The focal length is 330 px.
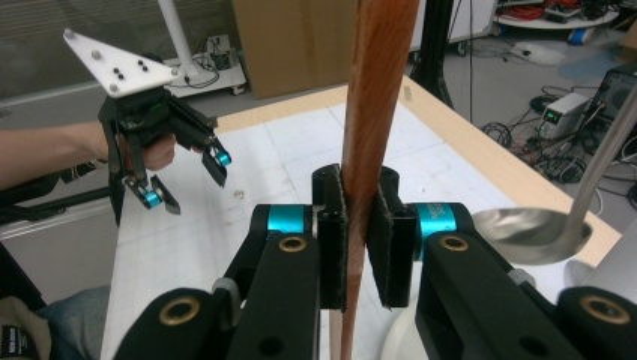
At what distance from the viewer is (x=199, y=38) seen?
93.53 inches

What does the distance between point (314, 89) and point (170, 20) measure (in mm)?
941

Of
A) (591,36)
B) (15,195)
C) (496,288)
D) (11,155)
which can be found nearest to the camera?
(496,288)

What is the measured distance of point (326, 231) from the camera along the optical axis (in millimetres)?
80

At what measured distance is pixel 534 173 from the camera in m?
0.482

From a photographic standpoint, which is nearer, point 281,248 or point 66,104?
point 281,248

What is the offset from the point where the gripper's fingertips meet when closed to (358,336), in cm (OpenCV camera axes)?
(2.9, 14.7, 20.3)

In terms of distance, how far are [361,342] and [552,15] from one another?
2890 millimetres

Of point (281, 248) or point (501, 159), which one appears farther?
point (501, 159)

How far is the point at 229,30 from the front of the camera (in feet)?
7.926

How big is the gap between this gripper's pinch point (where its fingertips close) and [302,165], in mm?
407

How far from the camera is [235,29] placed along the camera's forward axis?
95.35 inches

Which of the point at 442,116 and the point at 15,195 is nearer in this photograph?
the point at 15,195

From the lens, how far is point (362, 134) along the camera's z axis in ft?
0.256

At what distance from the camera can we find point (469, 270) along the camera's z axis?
0.198 feet

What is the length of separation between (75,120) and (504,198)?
2403mm

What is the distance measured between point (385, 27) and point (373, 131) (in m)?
0.023

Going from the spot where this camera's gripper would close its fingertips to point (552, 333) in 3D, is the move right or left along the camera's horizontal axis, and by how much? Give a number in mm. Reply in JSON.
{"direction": "right", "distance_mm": 25}

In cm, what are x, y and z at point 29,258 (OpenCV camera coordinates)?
(-113.2, 31.2, 126.6)

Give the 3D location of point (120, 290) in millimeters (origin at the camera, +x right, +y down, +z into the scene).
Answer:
(-231, 130, 378)

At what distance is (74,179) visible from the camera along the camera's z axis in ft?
5.161

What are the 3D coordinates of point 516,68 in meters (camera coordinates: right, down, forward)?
(1.296, -0.732, 2.133)

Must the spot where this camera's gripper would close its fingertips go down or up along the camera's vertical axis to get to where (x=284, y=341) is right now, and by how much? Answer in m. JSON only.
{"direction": "down", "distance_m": 0.016}

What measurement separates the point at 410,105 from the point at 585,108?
4.289 ft

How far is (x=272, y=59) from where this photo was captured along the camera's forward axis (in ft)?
6.217

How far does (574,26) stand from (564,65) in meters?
0.396

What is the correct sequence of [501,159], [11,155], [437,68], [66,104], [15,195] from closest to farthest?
[11,155] < [15,195] < [501,159] < [437,68] < [66,104]
